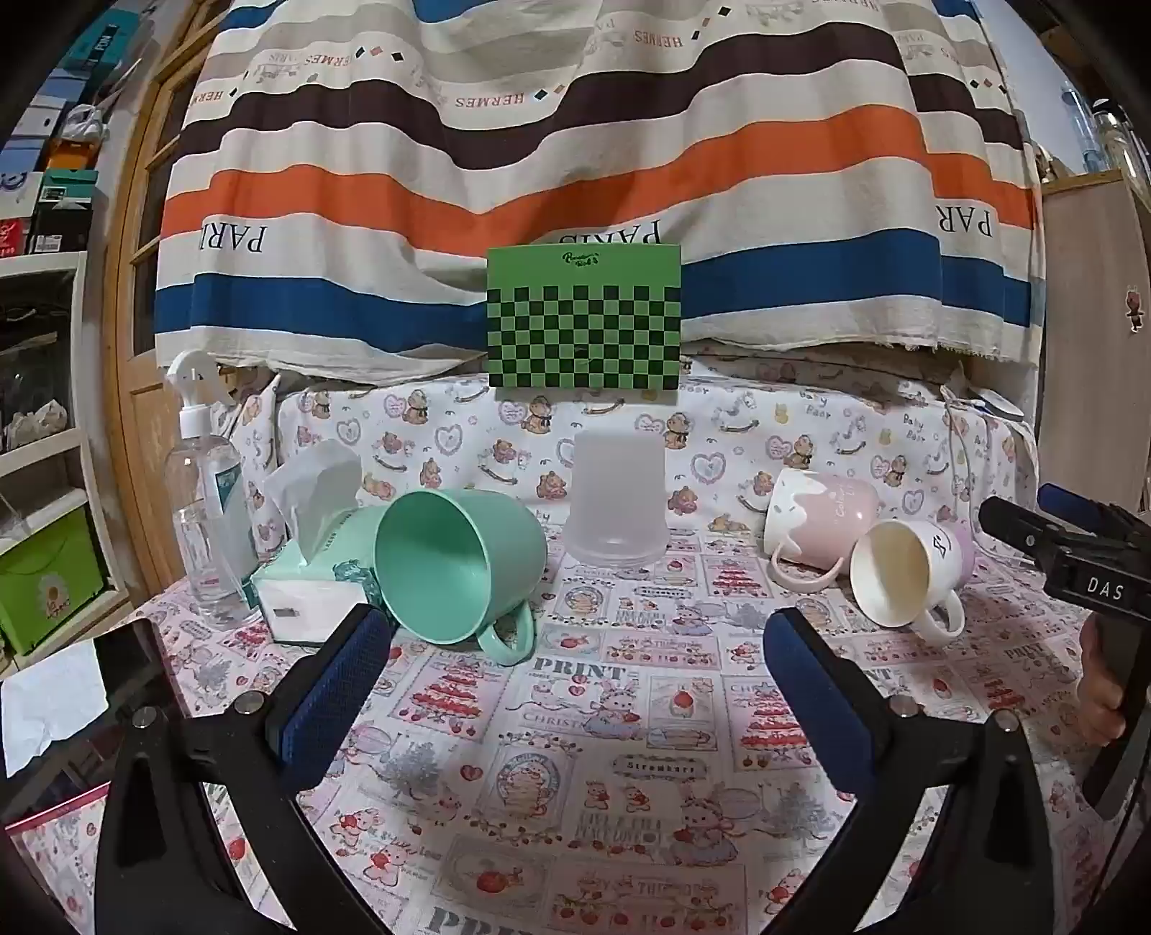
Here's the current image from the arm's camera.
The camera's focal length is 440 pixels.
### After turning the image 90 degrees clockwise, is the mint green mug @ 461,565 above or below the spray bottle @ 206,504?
below

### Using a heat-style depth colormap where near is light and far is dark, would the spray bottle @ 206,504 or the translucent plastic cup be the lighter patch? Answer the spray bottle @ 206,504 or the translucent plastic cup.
the spray bottle

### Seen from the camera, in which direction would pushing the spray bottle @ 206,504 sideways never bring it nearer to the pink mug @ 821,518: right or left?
left

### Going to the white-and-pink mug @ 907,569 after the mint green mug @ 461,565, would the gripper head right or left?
right

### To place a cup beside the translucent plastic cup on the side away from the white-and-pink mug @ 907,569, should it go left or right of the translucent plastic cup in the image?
left

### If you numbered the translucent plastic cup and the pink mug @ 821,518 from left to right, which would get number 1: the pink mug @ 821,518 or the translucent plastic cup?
the translucent plastic cup

